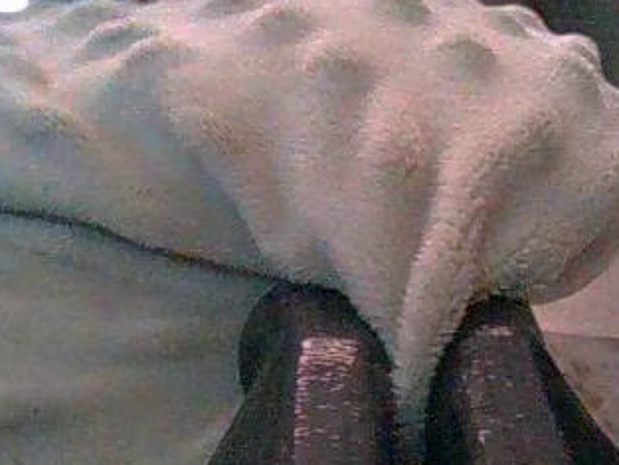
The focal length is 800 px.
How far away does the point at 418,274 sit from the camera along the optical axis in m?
0.077

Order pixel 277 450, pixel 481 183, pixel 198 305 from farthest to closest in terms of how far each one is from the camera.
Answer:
pixel 198 305 > pixel 481 183 > pixel 277 450

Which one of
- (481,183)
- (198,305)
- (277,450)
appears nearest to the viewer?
(277,450)

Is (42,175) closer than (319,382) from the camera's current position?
No

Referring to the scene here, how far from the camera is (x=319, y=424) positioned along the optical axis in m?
0.065

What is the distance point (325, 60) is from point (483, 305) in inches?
1.49

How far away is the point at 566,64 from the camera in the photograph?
108 millimetres

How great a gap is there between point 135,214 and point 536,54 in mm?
58

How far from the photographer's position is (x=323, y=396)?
2.66 inches

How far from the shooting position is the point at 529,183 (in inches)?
3.55

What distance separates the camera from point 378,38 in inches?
4.38

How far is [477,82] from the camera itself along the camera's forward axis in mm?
101

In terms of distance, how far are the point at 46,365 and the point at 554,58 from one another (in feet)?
0.257

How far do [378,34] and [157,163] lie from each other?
3.6 cm

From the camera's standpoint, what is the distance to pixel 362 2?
12.4 centimetres

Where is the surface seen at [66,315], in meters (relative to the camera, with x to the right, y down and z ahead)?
(-0.032, 0.011, 0.109)

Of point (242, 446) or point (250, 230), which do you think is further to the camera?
point (250, 230)

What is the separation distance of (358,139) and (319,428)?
3.8 cm

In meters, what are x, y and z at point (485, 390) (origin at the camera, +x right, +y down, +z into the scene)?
(0.015, 0.014, 0.070)

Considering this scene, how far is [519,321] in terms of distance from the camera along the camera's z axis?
8.1cm

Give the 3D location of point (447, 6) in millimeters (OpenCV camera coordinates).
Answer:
(23, -37, 134)

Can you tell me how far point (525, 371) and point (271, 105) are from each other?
0.152ft
